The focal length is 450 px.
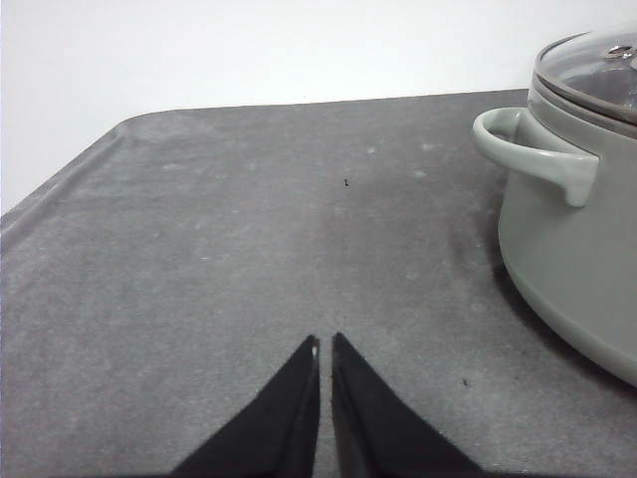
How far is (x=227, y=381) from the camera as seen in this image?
0.875 feet

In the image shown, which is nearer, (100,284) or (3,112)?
(100,284)

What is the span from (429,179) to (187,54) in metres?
0.45

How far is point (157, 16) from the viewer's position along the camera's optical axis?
2.194 feet

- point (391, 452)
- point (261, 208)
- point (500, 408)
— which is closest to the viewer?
point (391, 452)

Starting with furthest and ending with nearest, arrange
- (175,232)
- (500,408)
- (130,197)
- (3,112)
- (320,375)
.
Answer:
(3,112) → (130,197) → (175,232) → (320,375) → (500,408)

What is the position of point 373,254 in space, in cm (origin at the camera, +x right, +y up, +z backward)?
(3.4, -1.3, -36.5)

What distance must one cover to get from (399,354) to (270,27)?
56.7 cm

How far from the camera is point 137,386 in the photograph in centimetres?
26.8

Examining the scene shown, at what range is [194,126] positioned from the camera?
67.6cm

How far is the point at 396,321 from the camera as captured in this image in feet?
0.98

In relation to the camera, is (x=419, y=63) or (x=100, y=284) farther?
(x=419, y=63)

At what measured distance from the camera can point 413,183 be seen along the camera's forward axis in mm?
465

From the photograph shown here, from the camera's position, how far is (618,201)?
7.64 inches

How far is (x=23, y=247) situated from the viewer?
1.344ft

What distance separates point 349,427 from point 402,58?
0.69 m

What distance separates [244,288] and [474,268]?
6.82 inches

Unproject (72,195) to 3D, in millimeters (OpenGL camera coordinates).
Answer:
(-281, 46, -493)

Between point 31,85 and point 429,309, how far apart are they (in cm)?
74.9

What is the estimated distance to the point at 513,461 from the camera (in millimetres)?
215

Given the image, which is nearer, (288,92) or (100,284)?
(100,284)

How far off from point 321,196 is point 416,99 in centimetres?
33.9

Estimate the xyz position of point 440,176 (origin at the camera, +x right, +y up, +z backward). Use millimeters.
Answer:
(114, 65, -474)
